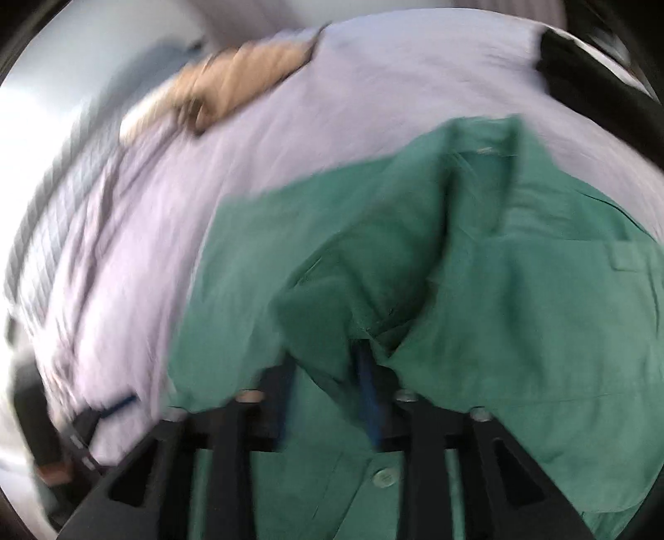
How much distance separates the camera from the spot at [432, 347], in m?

0.159

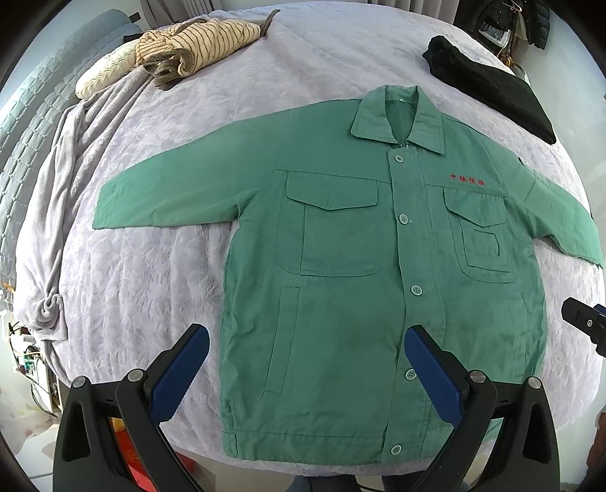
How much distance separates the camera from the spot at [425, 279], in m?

0.260

